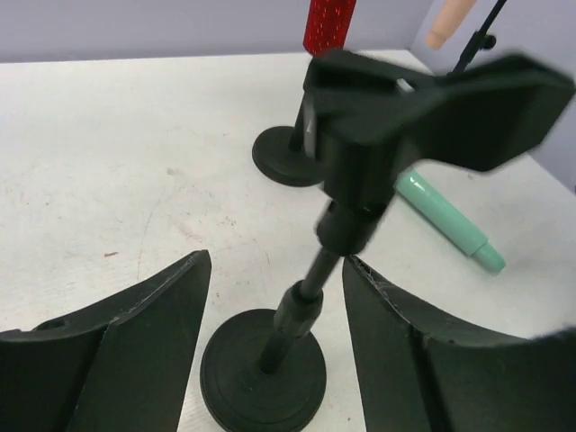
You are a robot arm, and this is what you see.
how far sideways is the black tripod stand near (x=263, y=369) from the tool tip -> 0.5 inches to the left
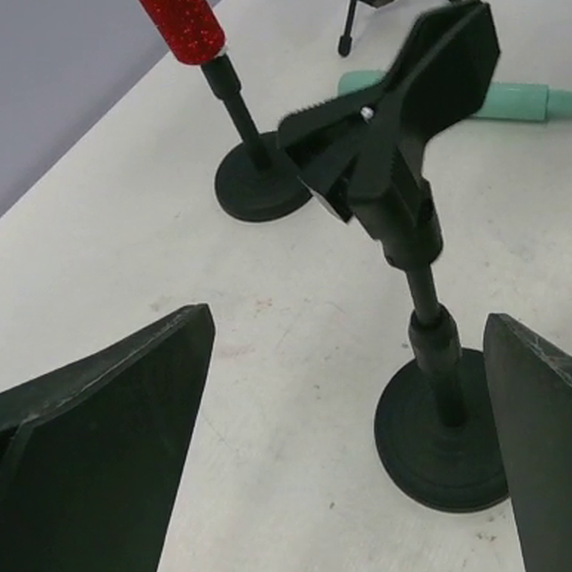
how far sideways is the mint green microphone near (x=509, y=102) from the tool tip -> 5.2 inches to the right
